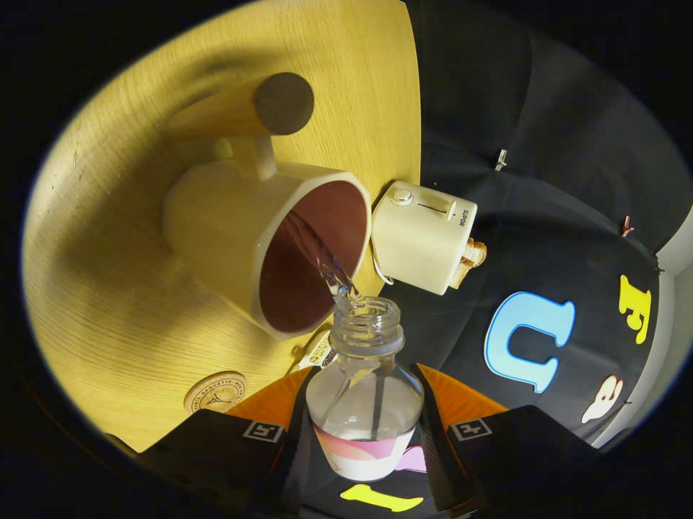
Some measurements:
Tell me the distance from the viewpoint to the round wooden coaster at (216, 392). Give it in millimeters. 182 millimeters
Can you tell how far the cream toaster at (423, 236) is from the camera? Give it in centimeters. 33.4 centimeters
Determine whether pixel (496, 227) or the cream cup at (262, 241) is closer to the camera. the cream cup at (262, 241)
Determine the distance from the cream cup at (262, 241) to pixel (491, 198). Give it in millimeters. 967 millimeters
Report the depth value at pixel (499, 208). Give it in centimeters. 76.0 centimeters
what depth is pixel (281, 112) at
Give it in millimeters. 48 millimeters
